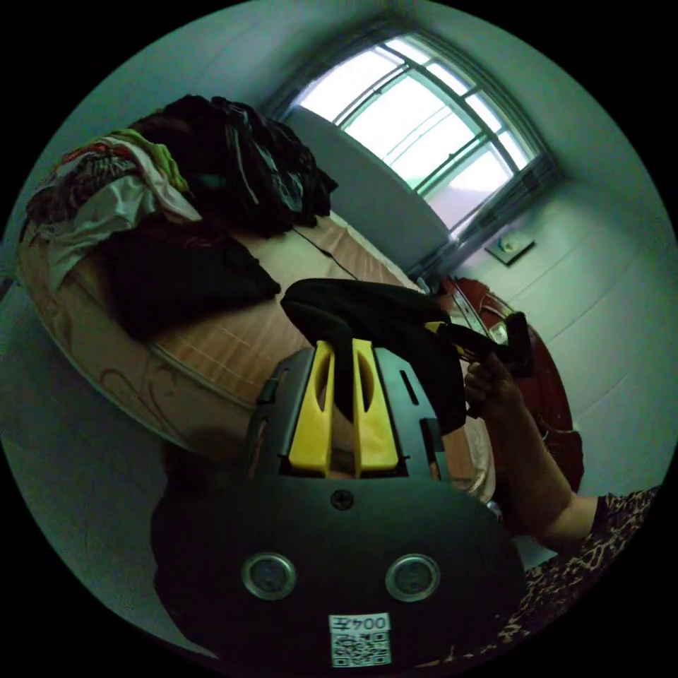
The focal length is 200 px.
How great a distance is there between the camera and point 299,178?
2.372ft

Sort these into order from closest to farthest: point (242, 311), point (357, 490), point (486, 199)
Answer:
point (357, 490)
point (242, 311)
point (486, 199)

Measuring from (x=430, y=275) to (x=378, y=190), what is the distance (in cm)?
130.2

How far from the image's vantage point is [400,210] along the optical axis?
6.478 feet

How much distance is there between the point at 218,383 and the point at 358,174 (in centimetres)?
241.4

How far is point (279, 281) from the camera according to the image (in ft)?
1.799

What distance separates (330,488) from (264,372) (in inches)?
13.11

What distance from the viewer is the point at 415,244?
2.277 metres

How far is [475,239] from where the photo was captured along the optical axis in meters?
1.984

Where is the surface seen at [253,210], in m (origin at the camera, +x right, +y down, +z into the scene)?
(-0.307, -0.465, 0.556)

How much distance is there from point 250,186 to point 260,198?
0.213 ft

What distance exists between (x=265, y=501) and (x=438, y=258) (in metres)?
2.870

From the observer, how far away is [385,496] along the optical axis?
1.80 inches

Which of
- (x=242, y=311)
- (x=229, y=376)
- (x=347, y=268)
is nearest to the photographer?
(x=229, y=376)

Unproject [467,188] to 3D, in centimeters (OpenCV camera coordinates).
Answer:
(156.4, -195.7, 172.5)

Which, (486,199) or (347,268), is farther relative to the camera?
(486,199)

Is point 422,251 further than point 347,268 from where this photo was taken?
Yes

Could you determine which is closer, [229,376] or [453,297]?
[229,376]

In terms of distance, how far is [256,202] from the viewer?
0.543 meters

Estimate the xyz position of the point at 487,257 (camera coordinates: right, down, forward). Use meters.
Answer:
(1.789, -1.075, 1.924)

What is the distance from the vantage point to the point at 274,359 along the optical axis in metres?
0.378

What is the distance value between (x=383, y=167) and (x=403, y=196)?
412 mm

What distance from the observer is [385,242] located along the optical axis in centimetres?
229.4
